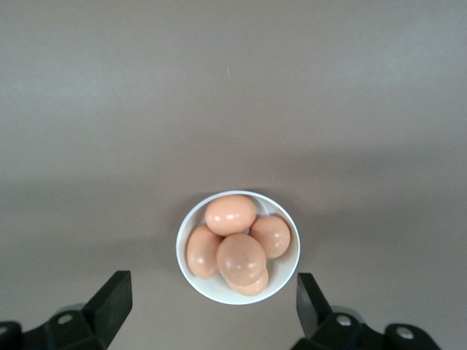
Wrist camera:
The Euclidean distance from the gripper fingertips to the egg at column 230, row 214 is 10.3 centimetres.
The side-to-side move that centers the gripper on the bowl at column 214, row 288 is 0.9 centimetres to the left.
The distance between the lens and the bowl is 28.7 centimetres.
